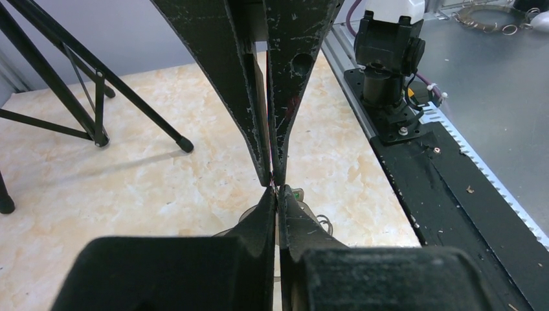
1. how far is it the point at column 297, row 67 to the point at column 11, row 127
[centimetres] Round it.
Roughly 70cm.
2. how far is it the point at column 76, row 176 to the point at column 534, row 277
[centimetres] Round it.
Roughly 61cm.
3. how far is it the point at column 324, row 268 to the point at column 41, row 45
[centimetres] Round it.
Roughly 83cm.
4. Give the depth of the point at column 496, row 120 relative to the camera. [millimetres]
Roughly 426mm.
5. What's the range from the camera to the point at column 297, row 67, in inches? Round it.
Roughly 4in.
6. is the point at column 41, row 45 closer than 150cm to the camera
Yes.
